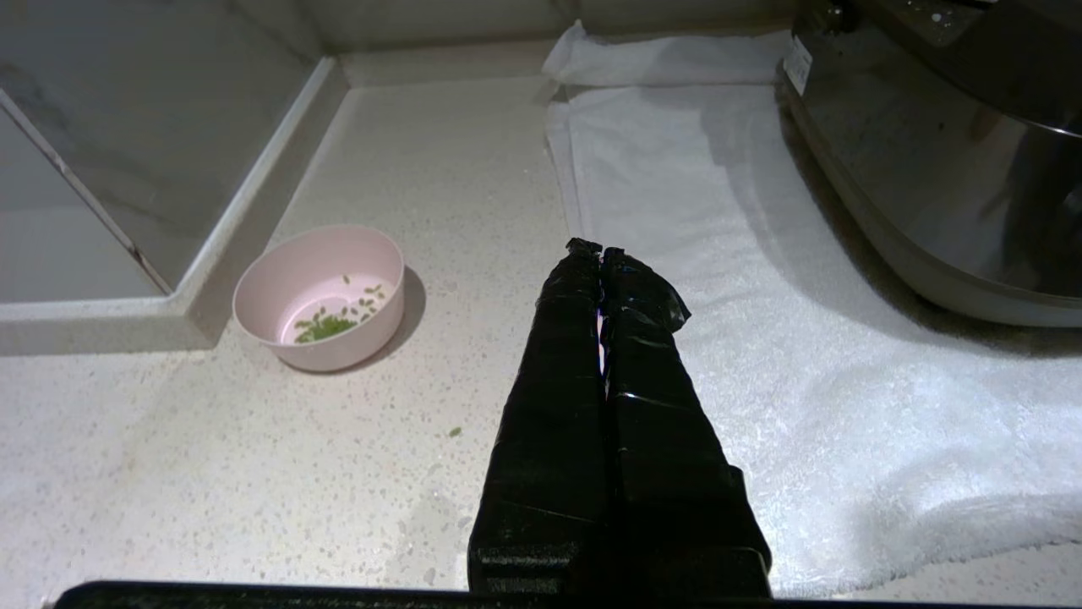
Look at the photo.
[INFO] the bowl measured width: 5in
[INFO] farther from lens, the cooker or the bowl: the bowl
